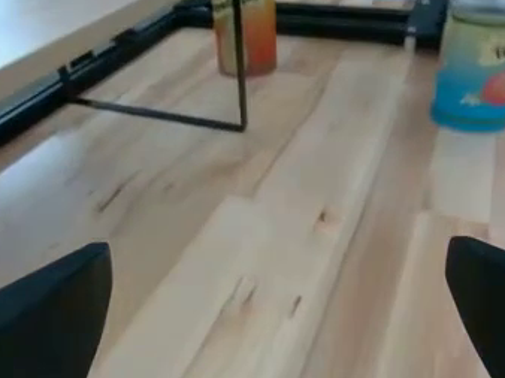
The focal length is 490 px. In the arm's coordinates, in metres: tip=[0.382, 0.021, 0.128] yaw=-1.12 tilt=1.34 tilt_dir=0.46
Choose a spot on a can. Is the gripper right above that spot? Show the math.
Can: pixel (492, 23)
Where the gripper would land: below the image
Error right in the image ≈ 0.178 m
Error up in the image ≈ 0.272 m
Image right, in the arm's axes = (cos(yaw), sin(yaw)) = (cos(-1.12), sin(-1.12)) = (0.436, -0.900)
Image up, in the arm's axes = (-sin(yaw), cos(yaw)) = (0.900, 0.436)
Move = error right · image right + error up · image up = 0.178 · (0.436, -0.900) + 0.272 · (0.900, 0.436) = (0.322, -0.042) m
Goal = tip + move = (0.382, 0.021) + (0.322, -0.042) = (0.704, -0.021) m
Length of the move = √(0.322² + (-0.042)²) = 0.325 m
Lined up (within 0.02 m)? 0.325 ≥ 0.02, so no
